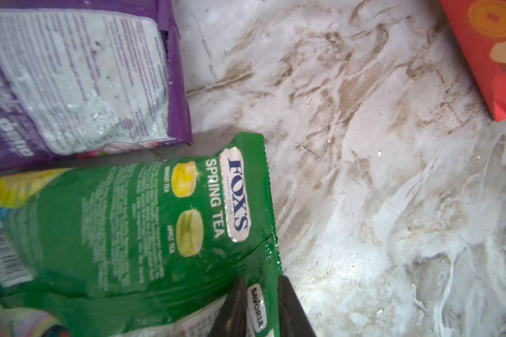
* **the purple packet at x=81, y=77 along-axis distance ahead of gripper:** 31 mm
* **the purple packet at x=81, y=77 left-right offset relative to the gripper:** left 79 mm
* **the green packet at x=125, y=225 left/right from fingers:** left 57 mm
